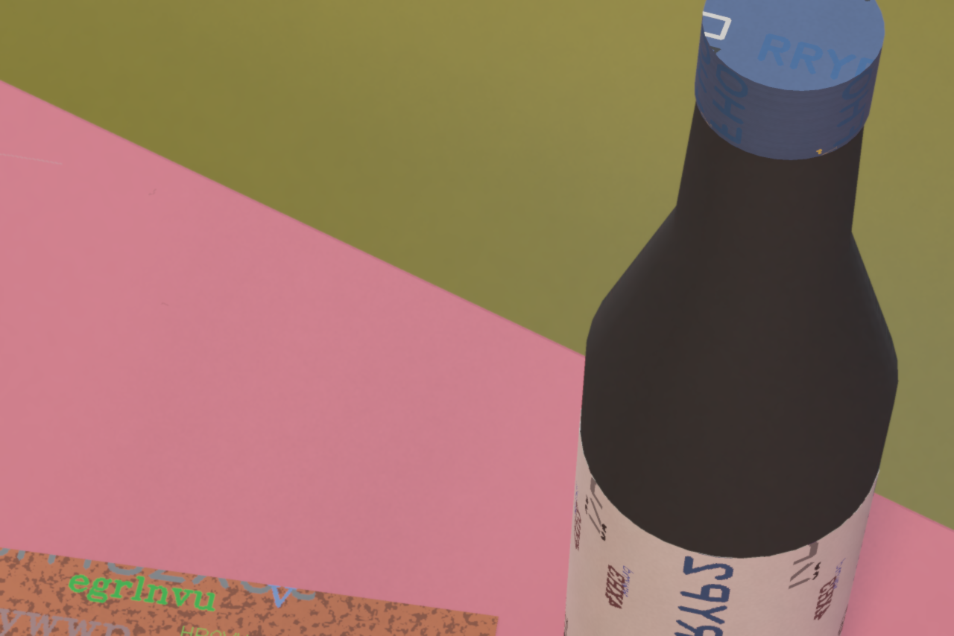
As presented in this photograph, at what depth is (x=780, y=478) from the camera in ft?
1.65

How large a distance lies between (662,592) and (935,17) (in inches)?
45.50

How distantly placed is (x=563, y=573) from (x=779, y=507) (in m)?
0.15

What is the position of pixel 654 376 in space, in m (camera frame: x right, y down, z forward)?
(0.033, 0.011, 0.499)

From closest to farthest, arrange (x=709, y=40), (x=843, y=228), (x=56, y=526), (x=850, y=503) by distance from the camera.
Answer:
(x=709, y=40)
(x=843, y=228)
(x=850, y=503)
(x=56, y=526)

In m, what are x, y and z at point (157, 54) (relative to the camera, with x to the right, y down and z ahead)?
(-0.190, -0.156, 1.614)

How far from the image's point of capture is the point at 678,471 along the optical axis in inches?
19.86

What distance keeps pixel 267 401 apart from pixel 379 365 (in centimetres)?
3.0

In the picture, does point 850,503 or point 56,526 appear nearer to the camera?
point 850,503

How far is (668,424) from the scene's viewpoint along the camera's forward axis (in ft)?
1.64

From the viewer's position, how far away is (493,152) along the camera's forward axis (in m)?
1.57

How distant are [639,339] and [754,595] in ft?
0.21

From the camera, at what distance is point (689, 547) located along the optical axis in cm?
52.1

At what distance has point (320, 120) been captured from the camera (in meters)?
1.58

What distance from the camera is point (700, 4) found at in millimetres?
1646

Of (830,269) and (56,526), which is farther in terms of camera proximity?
(56,526)

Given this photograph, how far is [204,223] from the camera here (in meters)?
0.72

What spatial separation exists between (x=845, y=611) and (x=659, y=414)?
0.10 metres

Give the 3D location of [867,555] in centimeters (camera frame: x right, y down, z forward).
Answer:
(9.5, 5.7, 65.9)

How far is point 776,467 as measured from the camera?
19.71 inches

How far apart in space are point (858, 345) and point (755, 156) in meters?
0.06

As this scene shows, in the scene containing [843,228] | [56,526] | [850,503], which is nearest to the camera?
[843,228]

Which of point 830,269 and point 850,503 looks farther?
point 850,503
